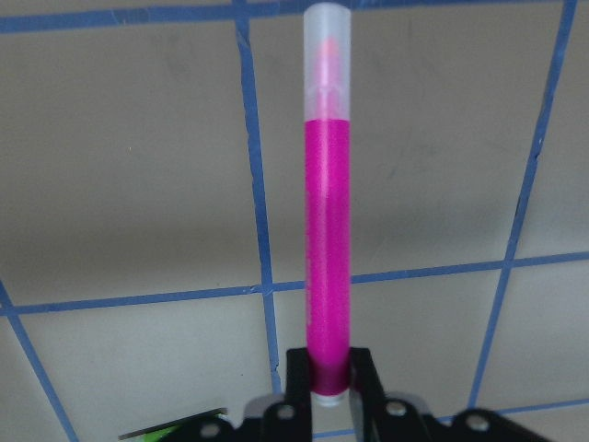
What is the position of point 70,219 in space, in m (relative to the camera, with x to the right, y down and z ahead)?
(-0.189, -0.001, 0.357)

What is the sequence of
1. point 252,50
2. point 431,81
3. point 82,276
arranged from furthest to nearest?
point 82,276
point 431,81
point 252,50

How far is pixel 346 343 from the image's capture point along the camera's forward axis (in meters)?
0.149

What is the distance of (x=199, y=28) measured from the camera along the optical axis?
11.63 inches

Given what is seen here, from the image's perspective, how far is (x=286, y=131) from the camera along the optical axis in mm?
337

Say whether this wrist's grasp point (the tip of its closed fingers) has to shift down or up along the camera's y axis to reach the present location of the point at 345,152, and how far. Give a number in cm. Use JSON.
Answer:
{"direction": "up", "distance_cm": 8.0}

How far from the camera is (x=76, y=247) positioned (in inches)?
14.58

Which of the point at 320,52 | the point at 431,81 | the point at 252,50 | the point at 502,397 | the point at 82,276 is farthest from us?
the point at 502,397

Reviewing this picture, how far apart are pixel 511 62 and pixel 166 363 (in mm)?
422

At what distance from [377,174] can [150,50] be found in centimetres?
20.0

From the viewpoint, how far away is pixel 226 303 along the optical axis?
0.417 meters

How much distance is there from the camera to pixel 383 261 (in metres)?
0.410

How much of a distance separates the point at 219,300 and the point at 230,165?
141 mm

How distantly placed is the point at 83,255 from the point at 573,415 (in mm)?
631

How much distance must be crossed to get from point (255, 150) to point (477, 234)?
0.733 ft

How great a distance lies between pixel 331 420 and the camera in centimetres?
52.1

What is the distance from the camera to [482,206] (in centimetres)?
38.9

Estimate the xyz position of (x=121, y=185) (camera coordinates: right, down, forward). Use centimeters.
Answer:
(-14.2, -2.9, 34.6)

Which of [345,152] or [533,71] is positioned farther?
[533,71]

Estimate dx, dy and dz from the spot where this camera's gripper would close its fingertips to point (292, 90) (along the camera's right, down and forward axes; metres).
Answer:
(-0.015, -0.156, 0.162)

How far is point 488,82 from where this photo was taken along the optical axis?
0.333 metres

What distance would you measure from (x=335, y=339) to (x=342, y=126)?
0.071 meters

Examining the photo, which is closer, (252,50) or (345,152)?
(345,152)

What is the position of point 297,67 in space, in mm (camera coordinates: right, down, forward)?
(1, -113, 314)

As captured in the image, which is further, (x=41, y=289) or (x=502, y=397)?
(x=502, y=397)

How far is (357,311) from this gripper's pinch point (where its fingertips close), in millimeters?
285

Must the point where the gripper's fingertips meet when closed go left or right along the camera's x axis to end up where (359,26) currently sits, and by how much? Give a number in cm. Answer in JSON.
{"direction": "right", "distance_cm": 3.3}
